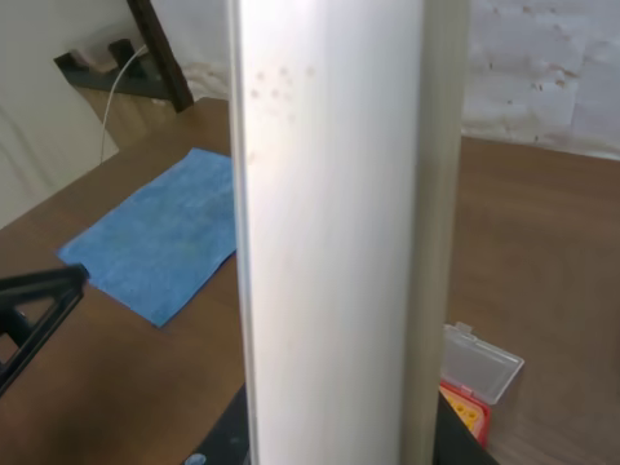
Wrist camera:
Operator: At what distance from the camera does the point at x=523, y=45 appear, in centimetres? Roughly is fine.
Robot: 52 cm.
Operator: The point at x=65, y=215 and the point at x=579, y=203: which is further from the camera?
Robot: The point at x=65, y=215.
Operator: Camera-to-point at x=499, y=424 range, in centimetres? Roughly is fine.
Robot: 34 cm.
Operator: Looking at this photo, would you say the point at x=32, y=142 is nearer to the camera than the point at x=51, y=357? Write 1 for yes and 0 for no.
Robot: 0
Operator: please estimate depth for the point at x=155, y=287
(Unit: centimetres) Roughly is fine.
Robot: 58 cm.
